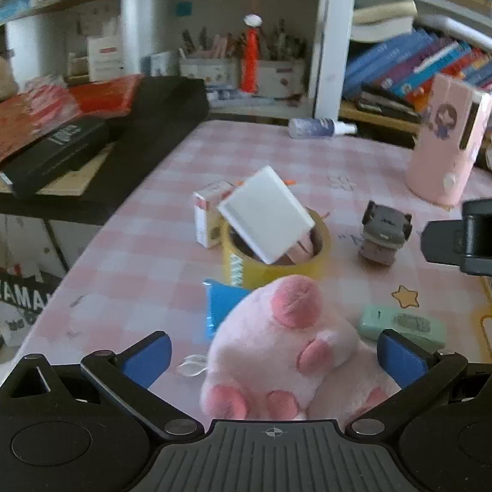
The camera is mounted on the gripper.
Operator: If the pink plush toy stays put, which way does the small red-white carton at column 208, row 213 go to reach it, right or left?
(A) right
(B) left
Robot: A
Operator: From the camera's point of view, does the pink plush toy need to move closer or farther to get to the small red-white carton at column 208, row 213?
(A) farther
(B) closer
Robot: A
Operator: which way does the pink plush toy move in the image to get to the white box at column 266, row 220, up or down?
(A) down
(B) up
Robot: B
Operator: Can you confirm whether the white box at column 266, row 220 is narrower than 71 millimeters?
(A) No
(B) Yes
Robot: B
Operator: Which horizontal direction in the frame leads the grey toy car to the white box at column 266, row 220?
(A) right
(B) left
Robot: B
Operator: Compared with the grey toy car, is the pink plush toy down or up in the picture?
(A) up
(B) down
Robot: B
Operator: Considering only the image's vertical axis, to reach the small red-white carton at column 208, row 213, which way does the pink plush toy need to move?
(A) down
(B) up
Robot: B
